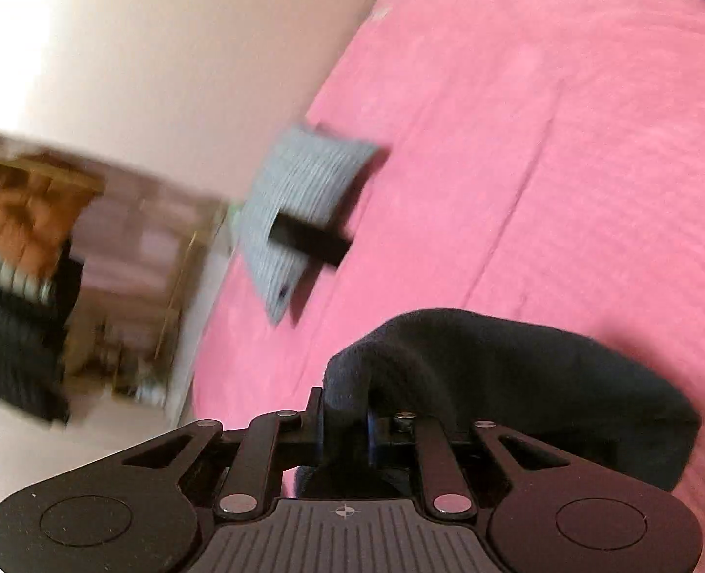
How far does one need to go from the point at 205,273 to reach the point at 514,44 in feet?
5.483

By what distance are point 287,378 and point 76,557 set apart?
2.614ft

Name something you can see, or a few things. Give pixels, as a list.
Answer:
- garment [492, 363]

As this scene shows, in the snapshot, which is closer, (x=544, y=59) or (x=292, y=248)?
(x=544, y=59)

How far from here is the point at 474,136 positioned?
20.60 inches

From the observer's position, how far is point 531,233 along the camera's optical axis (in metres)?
0.408

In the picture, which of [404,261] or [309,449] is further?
[404,261]

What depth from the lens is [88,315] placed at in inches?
64.92

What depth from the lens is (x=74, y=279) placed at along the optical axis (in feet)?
4.468

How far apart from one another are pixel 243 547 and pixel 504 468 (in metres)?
0.054

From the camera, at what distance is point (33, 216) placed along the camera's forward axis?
939 mm

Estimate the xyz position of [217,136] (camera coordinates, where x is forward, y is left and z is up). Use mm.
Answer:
(1146, 462, 528)

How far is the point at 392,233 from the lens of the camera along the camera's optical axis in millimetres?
632

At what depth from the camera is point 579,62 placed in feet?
1.229

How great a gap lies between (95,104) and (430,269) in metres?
1.198

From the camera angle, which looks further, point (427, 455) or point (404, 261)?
point (404, 261)

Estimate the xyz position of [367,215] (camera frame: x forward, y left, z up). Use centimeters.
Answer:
(70.7, -3.0, 13.8)

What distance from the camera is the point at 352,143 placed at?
67.0 centimetres
